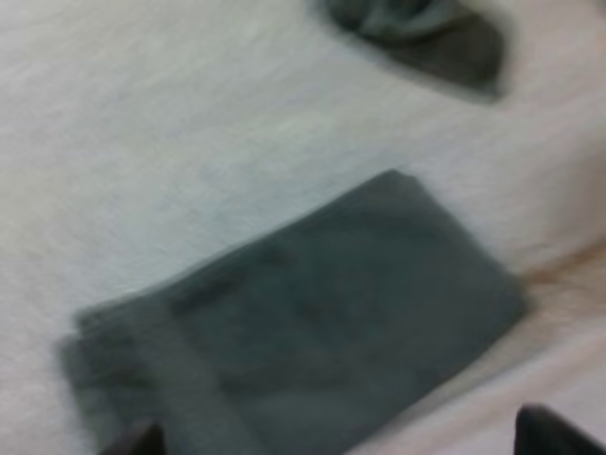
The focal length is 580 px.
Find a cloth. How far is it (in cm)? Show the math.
Location: (295, 343)
Endpoints: (99, 435), (487, 255)
Size in pixels = √((487 − 99)² + (435 − 255)²) = 428 px
Real size ≈ 24.5 cm
Distance from the camera = focal length × real size ÷ size in pixels = 580 × 24.5 ÷ 428 = 33.2 cm
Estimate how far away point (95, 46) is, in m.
0.334
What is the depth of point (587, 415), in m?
0.351
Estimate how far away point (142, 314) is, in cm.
29.2
